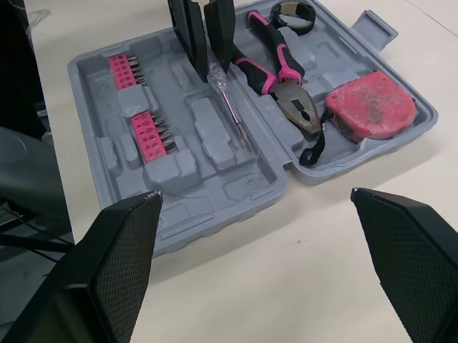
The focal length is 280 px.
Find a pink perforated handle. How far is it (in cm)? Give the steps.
Location: (148, 138)
Endpoints: (137, 140), (157, 132)
Apparent span = √((157 - 137)² + (140 - 132)²) = 22 px
Physical span ≈ 1.6 cm
Depth = focal length × physical span / apparent span = 280 × 1.6 / 22 = 20.4 cm
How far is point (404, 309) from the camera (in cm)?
7.4
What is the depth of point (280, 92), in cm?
23.0
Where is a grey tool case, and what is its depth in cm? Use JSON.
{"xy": [213, 182], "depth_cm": 20.3}
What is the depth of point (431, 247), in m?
0.062
